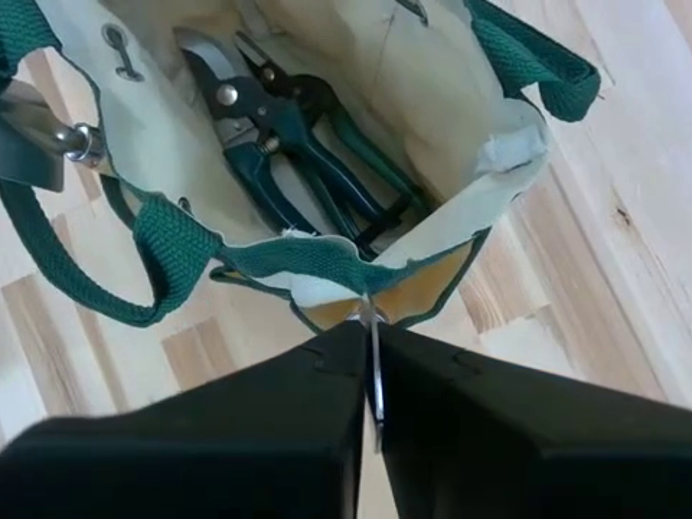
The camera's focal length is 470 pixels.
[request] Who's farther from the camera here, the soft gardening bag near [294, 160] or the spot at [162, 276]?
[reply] soft gardening bag near [294, 160]
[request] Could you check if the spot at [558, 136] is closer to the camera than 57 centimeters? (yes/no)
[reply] yes
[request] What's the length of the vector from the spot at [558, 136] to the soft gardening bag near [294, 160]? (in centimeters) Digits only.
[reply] 15.2
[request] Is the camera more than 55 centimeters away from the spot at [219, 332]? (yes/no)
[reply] no
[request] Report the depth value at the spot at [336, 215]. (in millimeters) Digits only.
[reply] 263
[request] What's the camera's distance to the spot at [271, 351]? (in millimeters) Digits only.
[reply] 278
